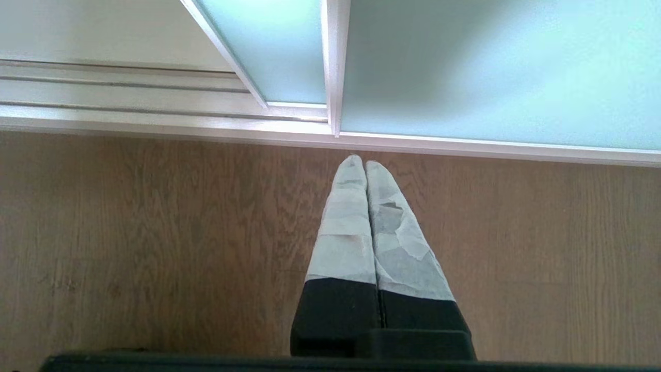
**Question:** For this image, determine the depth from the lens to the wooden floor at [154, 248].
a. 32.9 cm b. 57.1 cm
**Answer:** b.

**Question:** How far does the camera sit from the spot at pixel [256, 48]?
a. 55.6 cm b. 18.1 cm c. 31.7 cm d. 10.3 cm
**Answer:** c.

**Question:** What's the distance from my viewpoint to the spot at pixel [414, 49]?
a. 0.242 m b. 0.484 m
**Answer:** a.

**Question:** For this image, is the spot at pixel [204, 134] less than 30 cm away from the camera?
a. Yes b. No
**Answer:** b.

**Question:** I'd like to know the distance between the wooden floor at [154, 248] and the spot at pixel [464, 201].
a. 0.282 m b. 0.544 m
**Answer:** b.

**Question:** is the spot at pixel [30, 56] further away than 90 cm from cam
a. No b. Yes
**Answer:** a.

